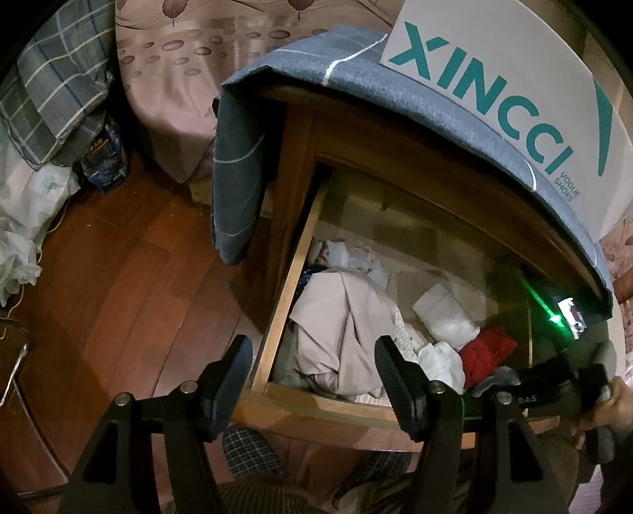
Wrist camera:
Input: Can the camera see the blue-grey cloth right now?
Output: Yes
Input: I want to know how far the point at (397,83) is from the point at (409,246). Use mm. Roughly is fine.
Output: 279
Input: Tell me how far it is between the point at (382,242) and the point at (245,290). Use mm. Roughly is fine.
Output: 338
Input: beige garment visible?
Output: Yes
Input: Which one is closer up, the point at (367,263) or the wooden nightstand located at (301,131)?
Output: wooden nightstand located at (301,131)
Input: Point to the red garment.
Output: (491,352)
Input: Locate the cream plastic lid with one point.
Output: No cream plastic lid visible
